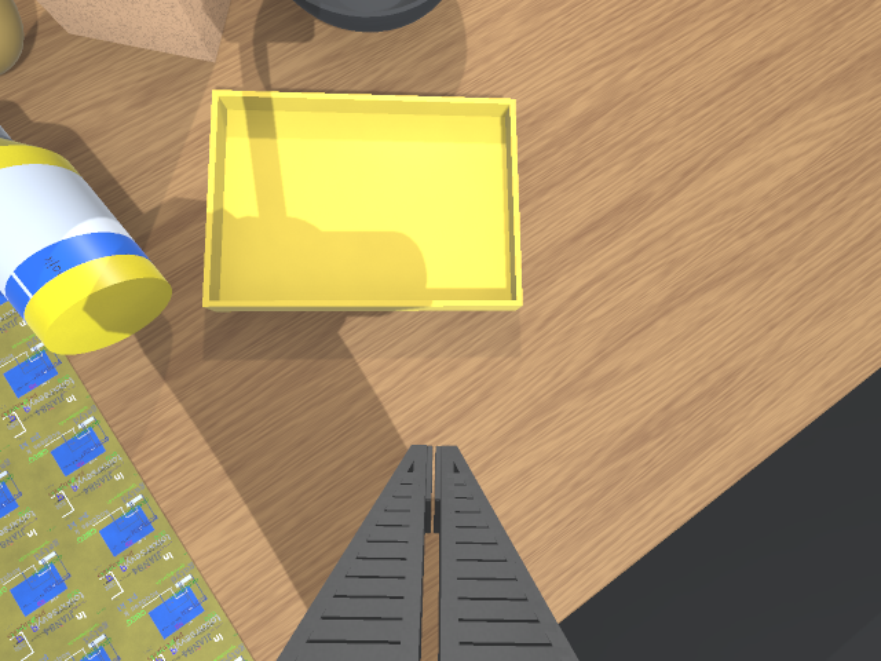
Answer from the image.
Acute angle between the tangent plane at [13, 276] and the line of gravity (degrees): 66
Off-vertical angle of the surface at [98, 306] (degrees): 0
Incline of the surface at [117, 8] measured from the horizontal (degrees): 90
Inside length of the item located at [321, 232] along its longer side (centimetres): 17.1
